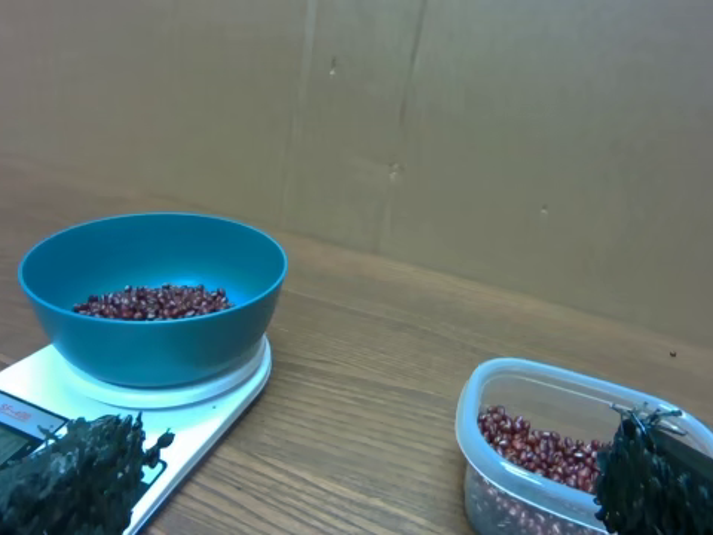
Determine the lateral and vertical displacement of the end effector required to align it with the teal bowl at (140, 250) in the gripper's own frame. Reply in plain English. Move 19.9cm left and 8.2cm down.
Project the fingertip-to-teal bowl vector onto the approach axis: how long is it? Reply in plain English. 29.1cm.
